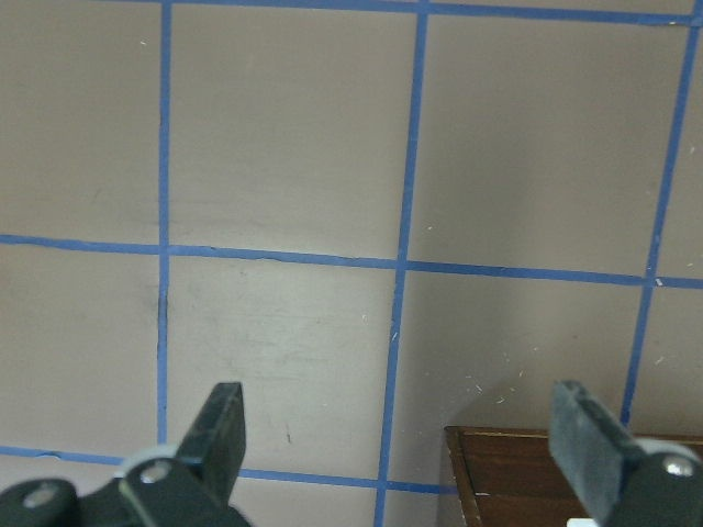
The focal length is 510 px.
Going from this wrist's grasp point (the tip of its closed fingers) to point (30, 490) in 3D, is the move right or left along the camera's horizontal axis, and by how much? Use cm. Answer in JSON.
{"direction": "left", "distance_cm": 7.1}

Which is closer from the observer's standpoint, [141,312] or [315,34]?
[315,34]

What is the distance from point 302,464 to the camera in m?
0.546

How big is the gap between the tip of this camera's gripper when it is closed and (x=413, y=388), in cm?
37.9

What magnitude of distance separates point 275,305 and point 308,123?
18.3cm

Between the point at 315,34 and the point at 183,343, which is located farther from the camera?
the point at 183,343

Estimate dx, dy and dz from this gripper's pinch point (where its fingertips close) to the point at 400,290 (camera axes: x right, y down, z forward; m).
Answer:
(0.028, -0.011, 0.350)

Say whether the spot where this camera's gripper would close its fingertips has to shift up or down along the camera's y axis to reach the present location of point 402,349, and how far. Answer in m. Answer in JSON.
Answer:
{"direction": "down", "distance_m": 0.050}

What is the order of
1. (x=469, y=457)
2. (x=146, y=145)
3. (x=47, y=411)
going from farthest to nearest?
(x=47, y=411), (x=146, y=145), (x=469, y=457)

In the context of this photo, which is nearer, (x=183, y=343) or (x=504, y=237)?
(x=504, y=237)

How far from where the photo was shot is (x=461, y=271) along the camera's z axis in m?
0.503

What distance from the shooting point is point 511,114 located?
478mm

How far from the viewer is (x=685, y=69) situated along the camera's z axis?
46.2 cm

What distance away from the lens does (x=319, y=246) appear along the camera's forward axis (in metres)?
0.507

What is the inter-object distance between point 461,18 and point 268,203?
0.815 ft

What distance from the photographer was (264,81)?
1.590 ft

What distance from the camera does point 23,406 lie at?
0.552m

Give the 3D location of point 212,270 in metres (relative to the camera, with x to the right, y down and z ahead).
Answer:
(-0.149, 0.008, 0.517)

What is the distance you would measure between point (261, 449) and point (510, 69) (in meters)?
0.454

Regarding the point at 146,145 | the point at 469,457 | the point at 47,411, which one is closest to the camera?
the point at 469,457

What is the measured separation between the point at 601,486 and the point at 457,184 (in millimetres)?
401

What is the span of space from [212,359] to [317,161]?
0.756 feet

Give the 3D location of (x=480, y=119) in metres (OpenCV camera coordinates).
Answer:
(0.112, -0.134, 0.480)

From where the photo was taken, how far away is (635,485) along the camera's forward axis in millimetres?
91

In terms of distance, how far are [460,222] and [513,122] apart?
0.342ft

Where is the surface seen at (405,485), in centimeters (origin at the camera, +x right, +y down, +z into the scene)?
(4.8, 23.7, 54.3)

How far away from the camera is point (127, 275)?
52.3 cm
